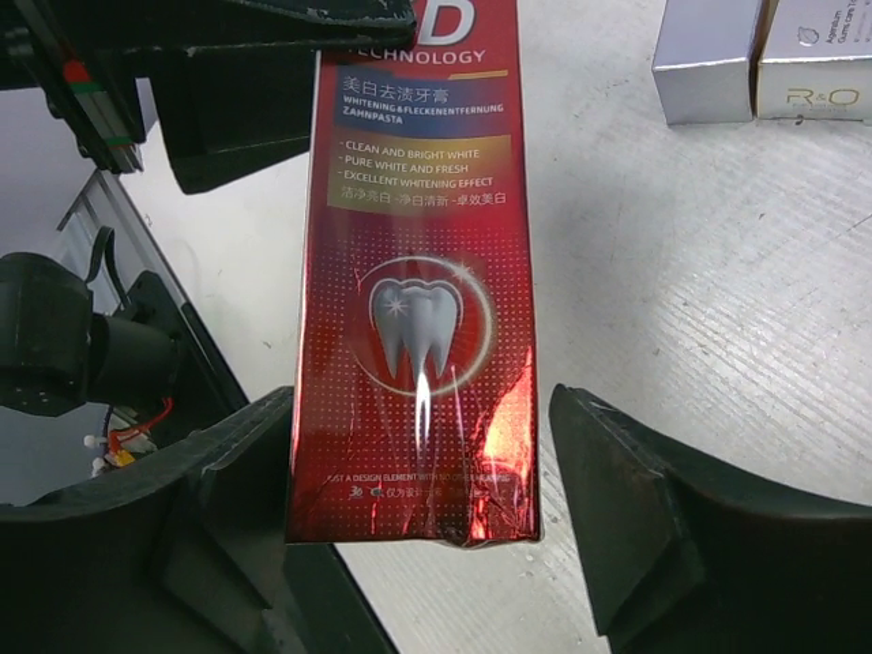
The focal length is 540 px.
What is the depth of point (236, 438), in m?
0.106
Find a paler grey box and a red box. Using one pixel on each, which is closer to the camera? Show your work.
Paler grey box: pixel (706, 44), depth ~ 22.0 cm
Red box: pixel (413, 446), depth ~ 11.3 cm
Comparison: 11.3 < 22.0
Closer to the camera: red box
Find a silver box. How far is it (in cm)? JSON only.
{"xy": [815, 61], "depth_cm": 20.1}
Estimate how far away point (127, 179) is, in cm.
54.0
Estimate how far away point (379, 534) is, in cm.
10.5
